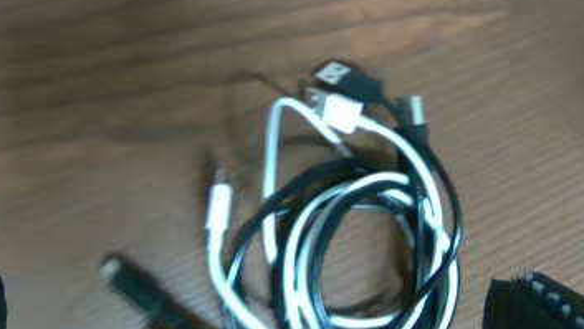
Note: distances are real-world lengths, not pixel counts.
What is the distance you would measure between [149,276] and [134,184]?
0.125 ft

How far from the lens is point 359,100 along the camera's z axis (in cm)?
23.0

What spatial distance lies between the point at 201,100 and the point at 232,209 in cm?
4.9

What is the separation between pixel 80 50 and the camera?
0.22 m

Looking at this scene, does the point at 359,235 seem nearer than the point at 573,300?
No

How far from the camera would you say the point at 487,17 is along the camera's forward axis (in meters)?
0.28

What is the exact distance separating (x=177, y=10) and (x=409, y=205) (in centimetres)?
13.3

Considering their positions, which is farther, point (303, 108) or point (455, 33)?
point (455, 33)

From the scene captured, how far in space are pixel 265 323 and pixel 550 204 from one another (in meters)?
0.15

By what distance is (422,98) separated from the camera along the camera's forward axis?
0.859 feet

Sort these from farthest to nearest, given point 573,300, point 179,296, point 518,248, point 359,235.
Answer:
point 518,248
point 359,235
point 179,296
point 573,300

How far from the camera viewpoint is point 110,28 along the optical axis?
0.23 metres

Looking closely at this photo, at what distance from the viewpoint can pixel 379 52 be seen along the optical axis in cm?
25.8

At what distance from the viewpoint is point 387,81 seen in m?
0.26

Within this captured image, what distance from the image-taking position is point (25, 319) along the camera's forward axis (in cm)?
20.6

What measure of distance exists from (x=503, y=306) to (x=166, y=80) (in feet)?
0.57

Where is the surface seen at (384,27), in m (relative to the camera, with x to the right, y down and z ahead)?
(0.045, -0.067, 0.261)

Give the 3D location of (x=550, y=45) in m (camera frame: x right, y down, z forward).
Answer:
(0.133, -0.062, 0.285)

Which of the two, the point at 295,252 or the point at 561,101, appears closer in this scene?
the point at 295,252

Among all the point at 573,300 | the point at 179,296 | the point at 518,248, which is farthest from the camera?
the point at 518,248

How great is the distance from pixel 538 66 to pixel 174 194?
0.637 ft

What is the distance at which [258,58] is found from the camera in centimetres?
24.2

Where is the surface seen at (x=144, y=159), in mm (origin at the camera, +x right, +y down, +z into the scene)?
(-62, -2, 224)
